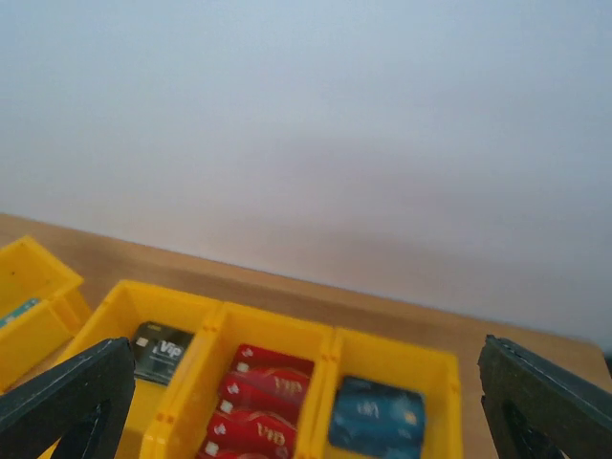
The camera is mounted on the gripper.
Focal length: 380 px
[INFO] required lateral move for the red card at column 245, row 429: left
[INFO] depth of the red card at column 245, row 429 (centimeters): 36
[INFO] the red card at column 245, row 429 offset above or below gripper aim (wrist camera) (centimeters; use signs: + is up): -26
